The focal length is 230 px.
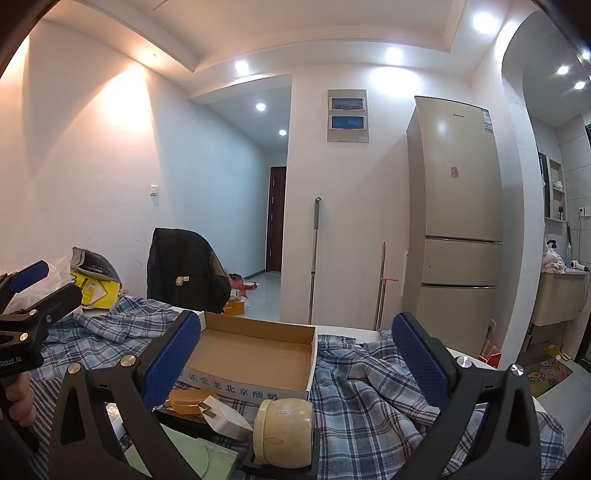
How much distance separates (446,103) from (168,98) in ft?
8.064

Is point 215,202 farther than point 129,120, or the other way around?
point 215,202

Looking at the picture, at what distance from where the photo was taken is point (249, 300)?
288.3cm

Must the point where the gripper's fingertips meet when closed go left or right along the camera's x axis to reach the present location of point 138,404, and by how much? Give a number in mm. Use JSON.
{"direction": "left", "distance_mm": 45}

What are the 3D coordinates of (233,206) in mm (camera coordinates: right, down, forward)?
(-931, -608, 3339)

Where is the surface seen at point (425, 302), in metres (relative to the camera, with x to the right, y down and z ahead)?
(0.698, 0.299, 1.042)

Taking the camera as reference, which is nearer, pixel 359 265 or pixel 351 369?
pixel 351 369

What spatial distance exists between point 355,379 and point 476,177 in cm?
122.9

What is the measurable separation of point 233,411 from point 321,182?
5.349ft

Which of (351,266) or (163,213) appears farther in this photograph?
(163,213)

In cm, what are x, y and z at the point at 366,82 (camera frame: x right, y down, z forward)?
(60.9, -138.2, 148.1)

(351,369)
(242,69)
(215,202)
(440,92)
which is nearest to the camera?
(351,369)

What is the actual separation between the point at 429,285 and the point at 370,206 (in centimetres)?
74.3

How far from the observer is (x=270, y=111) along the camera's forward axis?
261.1 cm

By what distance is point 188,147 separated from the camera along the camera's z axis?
2.216 m

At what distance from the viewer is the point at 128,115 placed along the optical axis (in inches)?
52.31

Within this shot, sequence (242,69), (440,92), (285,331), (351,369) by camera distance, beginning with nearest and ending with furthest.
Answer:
(351,369), (285,331), (440,92), (242,69)

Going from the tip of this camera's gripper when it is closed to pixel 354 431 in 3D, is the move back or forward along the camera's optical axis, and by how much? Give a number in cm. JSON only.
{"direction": "forward", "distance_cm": 6.6}

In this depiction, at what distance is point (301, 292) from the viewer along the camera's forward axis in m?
1.722

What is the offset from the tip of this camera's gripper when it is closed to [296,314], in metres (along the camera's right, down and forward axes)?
(0.017, 0.496, 1.609)

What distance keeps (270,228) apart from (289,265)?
297.6cm

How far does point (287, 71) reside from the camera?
1661 millimetres

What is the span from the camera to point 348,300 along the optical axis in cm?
162.8

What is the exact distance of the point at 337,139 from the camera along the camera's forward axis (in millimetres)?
1595

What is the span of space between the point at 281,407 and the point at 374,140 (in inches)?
69.39

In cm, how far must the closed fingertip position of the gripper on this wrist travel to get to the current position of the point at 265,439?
12.0

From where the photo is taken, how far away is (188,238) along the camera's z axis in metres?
1.467
